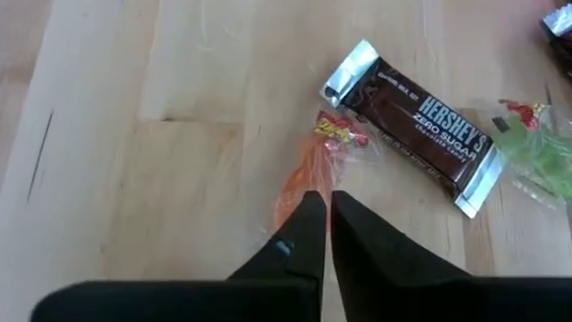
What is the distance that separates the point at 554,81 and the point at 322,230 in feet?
0.46

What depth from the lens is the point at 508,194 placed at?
0.14 m

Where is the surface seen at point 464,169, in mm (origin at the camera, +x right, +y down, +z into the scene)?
(69, 3, 131)

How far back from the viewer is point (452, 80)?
0.483ft

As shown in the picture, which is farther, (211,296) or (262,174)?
(262,174)

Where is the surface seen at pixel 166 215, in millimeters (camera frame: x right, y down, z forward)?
(-45, 20, 133)

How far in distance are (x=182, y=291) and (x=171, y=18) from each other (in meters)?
0.15

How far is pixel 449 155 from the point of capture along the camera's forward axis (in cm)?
13.2

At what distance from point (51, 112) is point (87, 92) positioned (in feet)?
0.05

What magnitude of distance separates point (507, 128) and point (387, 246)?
0.09 m

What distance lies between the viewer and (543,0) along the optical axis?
0.16m

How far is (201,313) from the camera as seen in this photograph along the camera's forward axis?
36 mm

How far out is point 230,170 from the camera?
13.7cm

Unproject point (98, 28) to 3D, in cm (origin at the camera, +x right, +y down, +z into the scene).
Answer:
(-8.1, -5.8, 15.3)

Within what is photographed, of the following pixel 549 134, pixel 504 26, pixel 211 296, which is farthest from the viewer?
pixel 504 26

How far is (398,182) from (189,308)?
11.4cm

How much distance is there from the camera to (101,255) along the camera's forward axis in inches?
5.11

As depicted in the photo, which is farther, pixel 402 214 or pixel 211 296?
pixel 402 214

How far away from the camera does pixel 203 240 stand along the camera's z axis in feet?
0.43

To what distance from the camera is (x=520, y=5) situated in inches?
6.19

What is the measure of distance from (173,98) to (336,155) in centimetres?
7.0

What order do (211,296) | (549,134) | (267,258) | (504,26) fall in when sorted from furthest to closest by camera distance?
(504,26) → (549,134) → (267,258) → (211,296)
